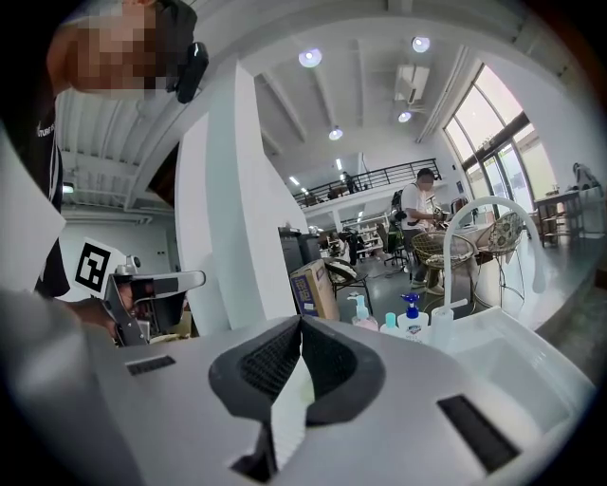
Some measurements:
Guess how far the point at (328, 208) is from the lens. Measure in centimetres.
Somewhere near 557.4 centimetres.
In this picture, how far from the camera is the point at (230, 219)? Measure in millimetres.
496 millimetres.
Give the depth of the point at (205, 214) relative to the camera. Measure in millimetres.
Close to 1242 millimetres.
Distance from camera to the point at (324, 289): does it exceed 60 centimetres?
Yes.
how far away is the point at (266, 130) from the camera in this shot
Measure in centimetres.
Roughly 447.5 centimetres from the viewpoint.
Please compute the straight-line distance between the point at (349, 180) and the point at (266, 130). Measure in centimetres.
Approximately 380.5 centimetres.
